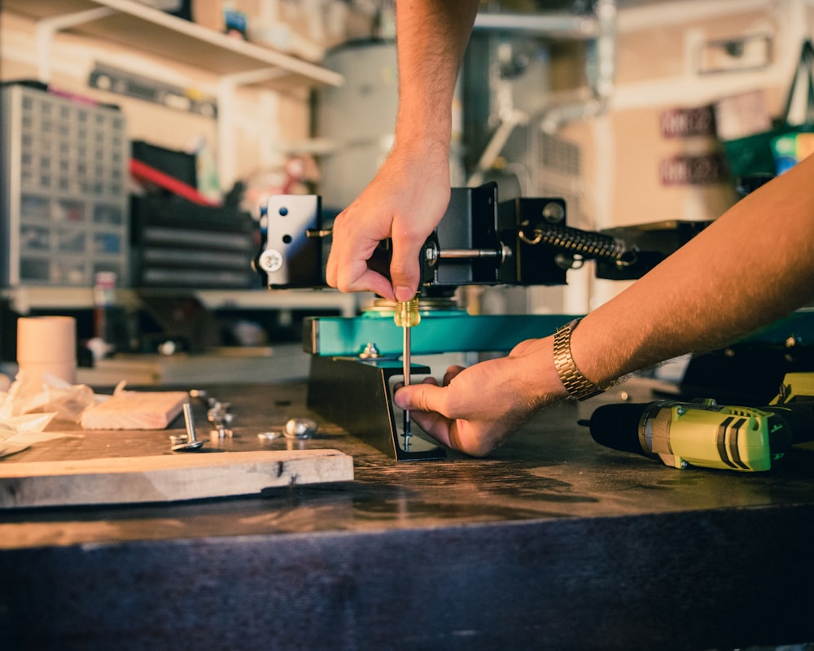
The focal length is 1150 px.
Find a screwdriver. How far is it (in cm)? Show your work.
Position in the image: (405, 324)
Opposite edges: (405, 443), (407, 301)
Size in pixels = sqrt((407 - 405)^2 + (443 - 301)^2) = 142 px
Actual size: about 11.8 cm
Depth = focal length * actual size / size in pixels = 1150 * 11.8 / 142 = 95.6 cm
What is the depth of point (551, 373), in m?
0.87
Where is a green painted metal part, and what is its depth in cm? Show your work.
Position in the image: (427, 332)
Opposite edges: (303, 337), (571, 317)
Size in pixels = sqrt((571 - 303)^2 + (337 - 317)^2) = 269 px
Actual size: about 25.4 cm
Depth = focal length * actual size / size in pixels = 1150 * 25.4 / 269 = 108.6 cm
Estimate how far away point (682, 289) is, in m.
0.80
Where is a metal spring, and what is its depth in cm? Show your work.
Position in the image: (582, 243)
Opposite edges: (520, 229), (636, 255)
Size in pixels = sqrt((636 - 520)^2 + (255 - 229)^2) = 119 px
Actual size: about 10.8 cm
Depth = focal length * actual size / size in pixels = 1150 * 10.8 / 119 = 104.4 cm
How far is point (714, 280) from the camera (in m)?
0.78
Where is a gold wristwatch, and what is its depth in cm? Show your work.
Position in the image: (571, 368)
Opposite edges: (557, 328), (584, 399)
Size in pixels = sqrt((584 - 557)^2 + (399 - 328)^2) = 76 px
Actual size: about 5.8 cm
Depth = focal length * actual size / size in pixels = 1150 * 5.8 / 76 = 87.8 cm
